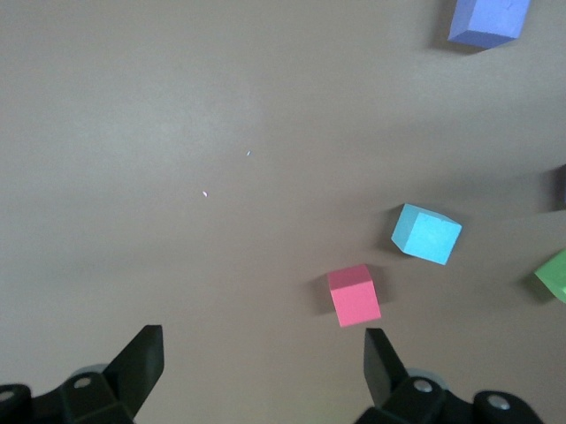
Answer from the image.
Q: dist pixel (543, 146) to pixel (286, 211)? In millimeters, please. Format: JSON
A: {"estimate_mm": 373}
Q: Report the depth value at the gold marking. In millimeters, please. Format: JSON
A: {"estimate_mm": null}
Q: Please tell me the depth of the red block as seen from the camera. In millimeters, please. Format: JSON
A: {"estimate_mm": 481}
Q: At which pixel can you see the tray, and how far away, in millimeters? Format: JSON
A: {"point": null, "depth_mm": null}
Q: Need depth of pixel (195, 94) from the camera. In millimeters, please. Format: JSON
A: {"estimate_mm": 473}
